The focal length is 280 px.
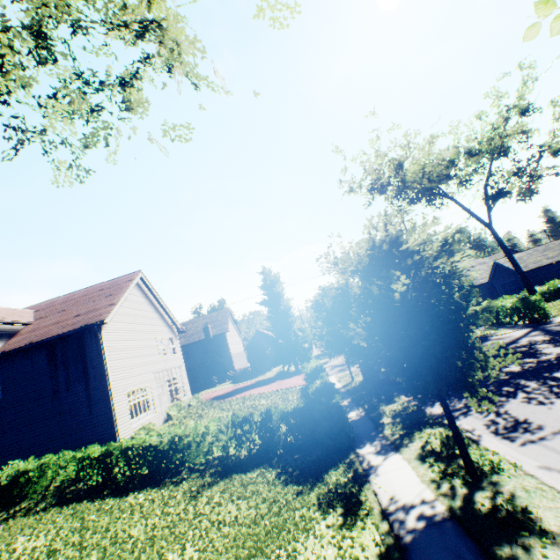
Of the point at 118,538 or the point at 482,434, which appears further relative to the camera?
the point at 482,434

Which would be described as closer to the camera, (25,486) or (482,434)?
(482,434)

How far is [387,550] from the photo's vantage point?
5155mm

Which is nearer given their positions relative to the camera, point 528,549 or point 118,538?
point 528,549

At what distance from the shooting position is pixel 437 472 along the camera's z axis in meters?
6.89

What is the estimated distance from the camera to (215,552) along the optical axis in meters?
6.06

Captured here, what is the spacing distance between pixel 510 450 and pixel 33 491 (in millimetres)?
16166

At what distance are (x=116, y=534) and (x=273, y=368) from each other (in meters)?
32.9

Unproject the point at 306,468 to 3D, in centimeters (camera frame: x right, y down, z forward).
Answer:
(85, 601, 895)

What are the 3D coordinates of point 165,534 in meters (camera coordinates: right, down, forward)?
(-2.83, 6.31, 7.00)

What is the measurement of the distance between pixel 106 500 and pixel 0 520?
419 cm

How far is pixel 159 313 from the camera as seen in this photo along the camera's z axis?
2394 cm

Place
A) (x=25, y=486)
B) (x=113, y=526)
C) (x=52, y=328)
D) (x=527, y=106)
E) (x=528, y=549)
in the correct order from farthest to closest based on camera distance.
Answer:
1. (x=527, y=106)
2. (x=52, y=328)
3. (x=25, y=486)
4. (x=113, y=526)
5. (x=528, y=549)

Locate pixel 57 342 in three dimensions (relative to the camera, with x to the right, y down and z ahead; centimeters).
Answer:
(-1279, 365, 1621)

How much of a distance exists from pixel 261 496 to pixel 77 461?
8212mm

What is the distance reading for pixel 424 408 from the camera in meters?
11.1

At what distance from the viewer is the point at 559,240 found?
34.3 m

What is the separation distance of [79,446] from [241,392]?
48.8ft

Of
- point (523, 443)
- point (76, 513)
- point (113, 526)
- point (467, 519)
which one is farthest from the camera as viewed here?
point (76, 513)

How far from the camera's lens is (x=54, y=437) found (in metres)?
15.2

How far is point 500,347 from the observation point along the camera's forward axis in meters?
16.8

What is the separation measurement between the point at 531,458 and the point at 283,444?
24.5ft

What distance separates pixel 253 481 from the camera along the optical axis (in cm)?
885
